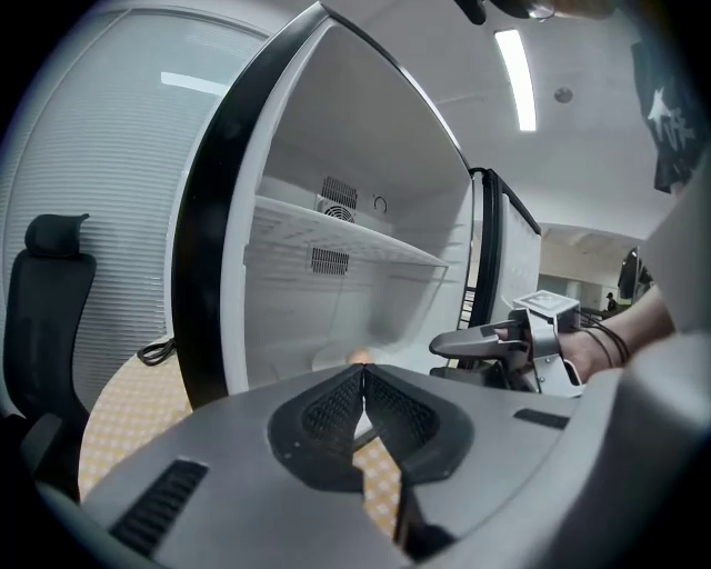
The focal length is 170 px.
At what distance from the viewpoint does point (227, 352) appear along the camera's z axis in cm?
6.7

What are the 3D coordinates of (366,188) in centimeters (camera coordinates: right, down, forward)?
(1.8, -22.7, 36.5)

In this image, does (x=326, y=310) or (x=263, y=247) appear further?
(x=326, y=310)

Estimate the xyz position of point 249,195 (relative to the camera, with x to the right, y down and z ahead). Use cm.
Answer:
(-5.6, -4.6, 7.1)

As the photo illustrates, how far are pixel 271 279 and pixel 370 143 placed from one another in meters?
0.287

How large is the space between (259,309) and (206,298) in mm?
223

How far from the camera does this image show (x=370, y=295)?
1.395 feet

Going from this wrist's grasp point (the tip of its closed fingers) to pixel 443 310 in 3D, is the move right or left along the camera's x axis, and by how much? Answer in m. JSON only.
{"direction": "right", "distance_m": 0.174}

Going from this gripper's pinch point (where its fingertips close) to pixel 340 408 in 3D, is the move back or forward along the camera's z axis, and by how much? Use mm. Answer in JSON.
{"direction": "back", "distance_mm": 31}

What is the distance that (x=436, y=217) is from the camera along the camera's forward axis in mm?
349

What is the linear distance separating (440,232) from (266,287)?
1.200ft

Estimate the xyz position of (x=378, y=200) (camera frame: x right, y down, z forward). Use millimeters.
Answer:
(50, -213, 398)

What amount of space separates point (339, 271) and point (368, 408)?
28.5 cm

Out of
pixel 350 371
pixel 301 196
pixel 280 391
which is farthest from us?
pixel 301 196

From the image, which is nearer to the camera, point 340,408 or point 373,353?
point 340,408

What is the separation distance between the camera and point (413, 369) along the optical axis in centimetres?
28.6

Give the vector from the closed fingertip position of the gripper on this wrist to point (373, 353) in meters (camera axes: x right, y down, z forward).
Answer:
(0.024, 0.091, 0.221)

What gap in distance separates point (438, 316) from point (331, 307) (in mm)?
232

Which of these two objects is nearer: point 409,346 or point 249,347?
point 249,347

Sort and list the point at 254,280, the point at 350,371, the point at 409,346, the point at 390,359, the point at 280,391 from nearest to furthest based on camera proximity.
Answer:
the point at 280,391
the point at 350,371
the point at 254,280
the point at 390,359
the point at 409,346

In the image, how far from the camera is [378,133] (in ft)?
0.698

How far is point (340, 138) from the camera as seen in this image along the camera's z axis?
224 millimetres

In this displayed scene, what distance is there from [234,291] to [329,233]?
125 mm

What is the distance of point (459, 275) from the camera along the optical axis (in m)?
0.314

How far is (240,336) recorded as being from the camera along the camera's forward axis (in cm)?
7.9

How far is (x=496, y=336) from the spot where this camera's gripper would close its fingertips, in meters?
0.139

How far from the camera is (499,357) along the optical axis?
13.7cm
